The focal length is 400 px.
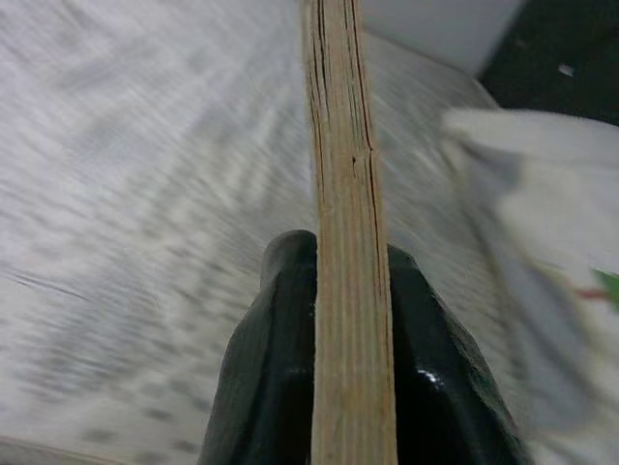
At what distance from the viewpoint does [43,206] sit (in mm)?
290

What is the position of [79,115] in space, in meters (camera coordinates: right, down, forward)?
(-0.227, -0.113, 0.387)

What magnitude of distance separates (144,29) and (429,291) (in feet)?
2.23

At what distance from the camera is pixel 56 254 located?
0.872 ft

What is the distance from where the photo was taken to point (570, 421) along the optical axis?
280mm

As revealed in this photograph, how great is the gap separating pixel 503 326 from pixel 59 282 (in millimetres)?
383

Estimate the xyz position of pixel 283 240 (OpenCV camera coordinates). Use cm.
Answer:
(-0.6, 0.3, 9.6)

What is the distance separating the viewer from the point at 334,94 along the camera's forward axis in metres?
0.07

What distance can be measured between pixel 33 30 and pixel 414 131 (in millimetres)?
579

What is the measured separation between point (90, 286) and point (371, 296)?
0.821 feet

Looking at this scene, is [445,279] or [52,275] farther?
[445,279]

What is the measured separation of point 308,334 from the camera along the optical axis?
2.46 inches

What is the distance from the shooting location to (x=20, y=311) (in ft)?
0.76

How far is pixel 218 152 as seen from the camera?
42.8cm

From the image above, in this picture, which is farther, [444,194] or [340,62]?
[444,194]

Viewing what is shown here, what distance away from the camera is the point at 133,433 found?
8.15 inches

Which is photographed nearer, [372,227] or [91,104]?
[372,227]
